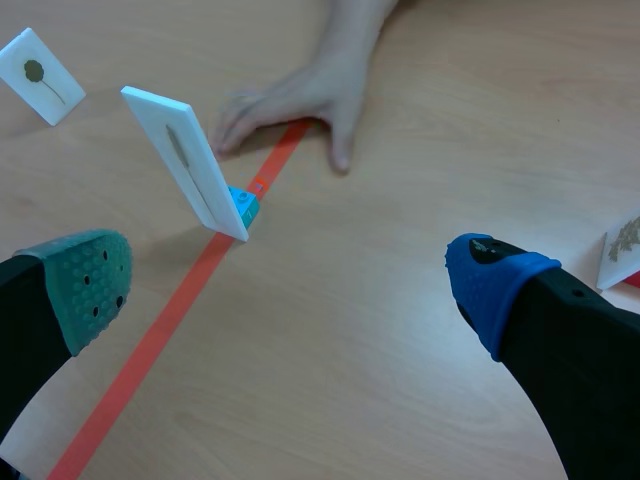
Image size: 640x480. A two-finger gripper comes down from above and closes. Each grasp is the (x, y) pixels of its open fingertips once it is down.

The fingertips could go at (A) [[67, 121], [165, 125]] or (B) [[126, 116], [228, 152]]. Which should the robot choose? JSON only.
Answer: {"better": "B", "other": "finger_hits_object"}

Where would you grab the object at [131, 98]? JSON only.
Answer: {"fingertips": [[119, 136], [230, 132]]}

